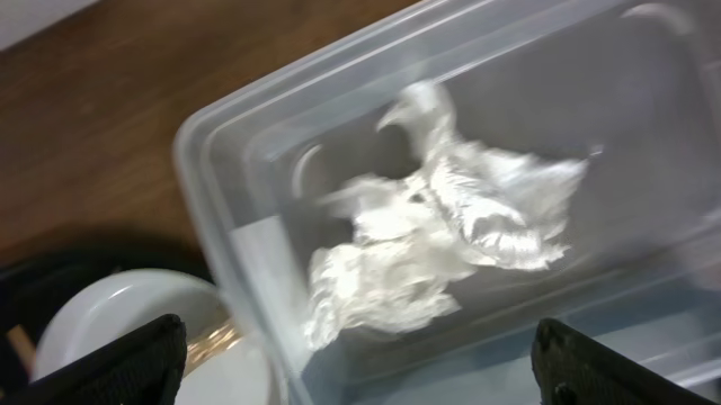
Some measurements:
Pick the farther one: pixel (350, 286) or pixel (165, 266).
Pixel (165, 266).

How far is pixel (165, 266) to pixel (563, 147)?
29.3 cm.

Compute the depth of pixel (442, 91) in camera coordinates.
24.3 cm.

What's the distance to pixel (581, 114) from the camera position?
23.8 cm.

How far away from the viewer does pixel (563, 147) sit?
23.9 cm.

Depth to pixel (608, 314), please.
24.4 cm.

